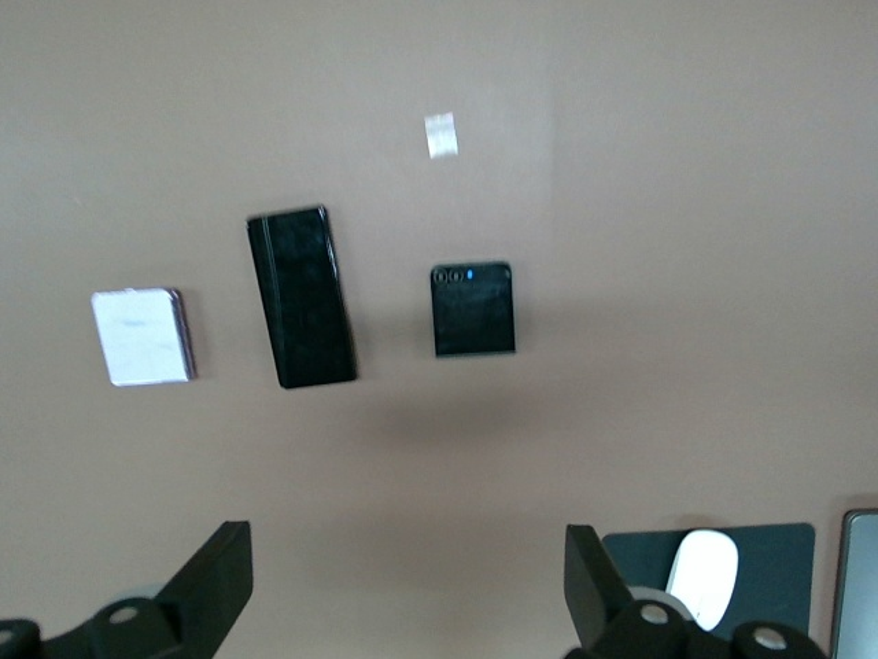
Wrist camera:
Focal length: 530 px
To tow the lilac-white phone near (139, 335) toward the nearer side edge of the picture, do you pull it right?
No.
Which edge should a side-to-side scan start from, right or left, if the small black folded phone near (472, 306) is meant to come ahead of the long black slab phone near (301, 295)?
Right.
If someone who confuses left with right were asked to point at the object on the left here, which would they point at, the long black slab phone near (301, 295) or the small black folded phone near (472, 306)?
The small black folded phone.
